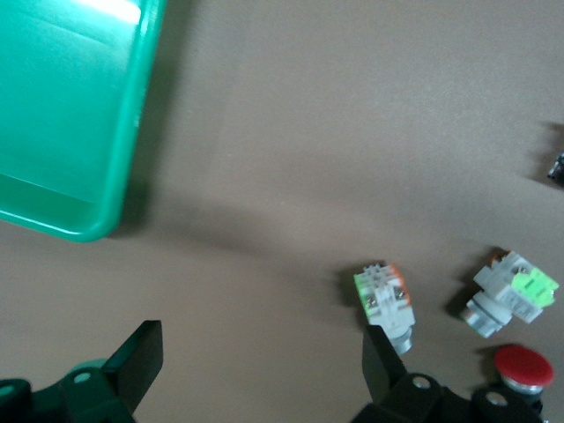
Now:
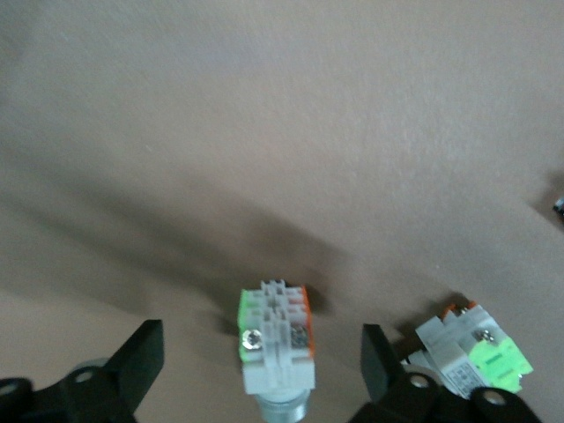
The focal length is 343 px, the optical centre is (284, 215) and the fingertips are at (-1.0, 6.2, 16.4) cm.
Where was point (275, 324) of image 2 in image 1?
[383, 288]
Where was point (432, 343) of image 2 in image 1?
[486, 283]
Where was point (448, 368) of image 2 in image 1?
[499, 296]
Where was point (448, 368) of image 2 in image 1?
[500, 296]
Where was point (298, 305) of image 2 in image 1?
[392, 275]
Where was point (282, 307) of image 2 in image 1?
[383, 278]
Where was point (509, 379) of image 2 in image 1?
[545, 295]
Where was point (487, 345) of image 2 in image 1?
[522, 275]
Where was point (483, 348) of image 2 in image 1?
[519, 278]
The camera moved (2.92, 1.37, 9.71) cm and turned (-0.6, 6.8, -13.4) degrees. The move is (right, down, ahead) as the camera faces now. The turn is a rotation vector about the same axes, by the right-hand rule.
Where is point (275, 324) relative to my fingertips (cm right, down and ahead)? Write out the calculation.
Same point in image 1: (383, 288)
Lens distortion: small
Corrected for the turn = (383, 288) rotated by (0.6, -6.8, 13.4) degrees = (322, 298)
Shift in x = 322 − 275 = 47 px
Pixels from centre = 322 − 284 = 38 px
Depth = (focal length × move right − pixels from centre × move ahead) ÷ shift = (343 × 2.92 − 38 × 9.71) ÷ 47 = (1001.56 − 368.98) ÷ 47 = 632.58 ÷ 47 = 13.5 cm
Right of the camera = (x − centre x) × depth ÷ focal length = (275 − 284) × 13.5 ÷ 343 = -0.4 cm
Down from the camera = (y − centre y) × depth ÷ focal length = (324 − 215) × 13.5 ÷ 343 = 4.3 cm
From the fingertips = (right, down, depth) − fingertips = (-0.4, 4.3, 13.5) − (-1.0, 6.2, 16.4) = (0.6, -1.9, -2.9) cm
Between the fingers? no
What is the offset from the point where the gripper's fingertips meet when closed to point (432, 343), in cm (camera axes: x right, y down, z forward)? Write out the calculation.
Same point in image 1: (486, 283)
Lens distortion: small
Corrected for the turn = (486, 283) rotated by (0.6, -6.8, 13.4) degrees = (415, 313)
Shift in y = 313 − 343 = -30 px
Pixels from centre = 313 − 215 = 98 px
Depth = (focal length × move down − pixels from centre × move ahead) ÷ shift = (343 × 1.37 − 98 × 9.71) ÷ (-30) = (469.91 − 951.58) ÷ (-30) = -481.67 ÷ (-30) = 16.1 cm
Right of the camera = (x − centre x) × depth ÷ focal length = (432 − 284) × 16.1 ÷ 343 = 6.9 cm
Down from the camera = (y − centre y) × depth ÷ focal length = (343 − 215) × 16.1 ÷ 343 = 6.0 cm
From the fingertips = (right, down, depth) − fingertips = (6.9, 6.0, 16.1) − (-1.0, 6.2, 16.4) = (7.9, -0.2, -0.3) cm
Between the fingers? no
